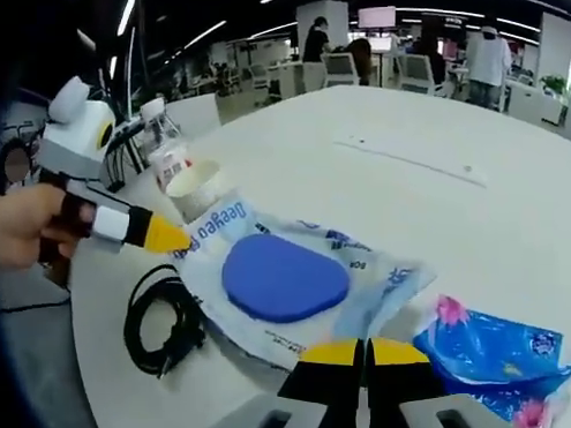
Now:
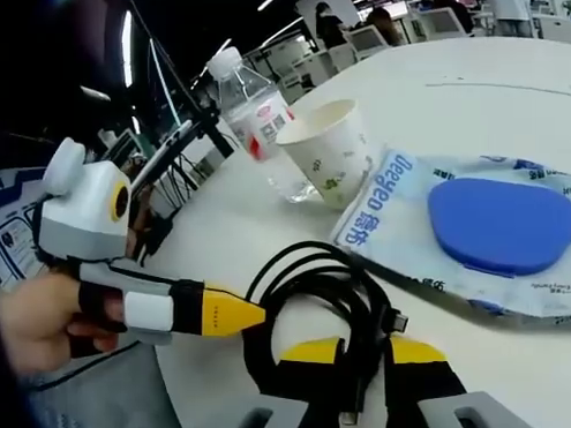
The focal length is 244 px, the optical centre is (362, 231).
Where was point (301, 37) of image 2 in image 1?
[288, 41]
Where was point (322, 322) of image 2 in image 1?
[166, 319]
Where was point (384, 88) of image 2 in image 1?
[298, 134]
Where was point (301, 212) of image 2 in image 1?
hidden
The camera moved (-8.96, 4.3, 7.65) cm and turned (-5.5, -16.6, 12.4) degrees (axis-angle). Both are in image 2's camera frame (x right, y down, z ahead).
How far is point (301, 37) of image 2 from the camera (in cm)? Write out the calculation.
In image 1: (288, 41)
Lens distortion: too large to triangulate
Depth ~ 418.7 cm
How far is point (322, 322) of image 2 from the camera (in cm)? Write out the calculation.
In image 1: (166, 319)
Lens distortion: too large to triangulate
Depth ~ 15.2 cm
